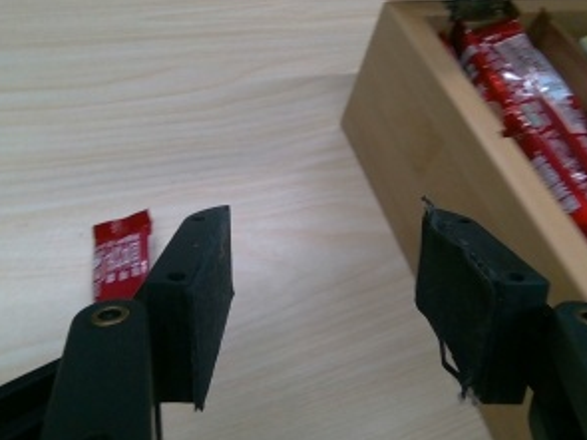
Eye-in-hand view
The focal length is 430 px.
Question: Next, the distance between pixel column 84, row 351 and pixel column 586, row 347. Measure in cm.
Answer: 7.1 cm.

Question: Say the depth of pixel column 343, row 363. Measure in cm.
Answer: 17.3 cm.

Question: pixel column 186, row 269 or pixel column 402, row 34 nearer to camera
Answer: Pixel column 186, row 269.

Question: So how far is the red packet at column 118, row 253 from pixel column 402, row 34, in cm?
Answer: 14.7 cm.

